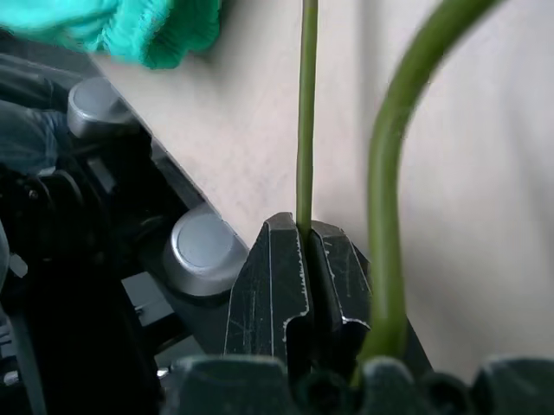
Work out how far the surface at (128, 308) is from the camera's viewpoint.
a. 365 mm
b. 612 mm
a.
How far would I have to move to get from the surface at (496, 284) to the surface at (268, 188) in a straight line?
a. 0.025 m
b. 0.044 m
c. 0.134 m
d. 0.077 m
d.
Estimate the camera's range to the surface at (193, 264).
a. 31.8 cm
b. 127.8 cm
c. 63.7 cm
a.
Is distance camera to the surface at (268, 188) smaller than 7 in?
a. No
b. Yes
b.
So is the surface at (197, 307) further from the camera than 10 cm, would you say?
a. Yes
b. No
a.
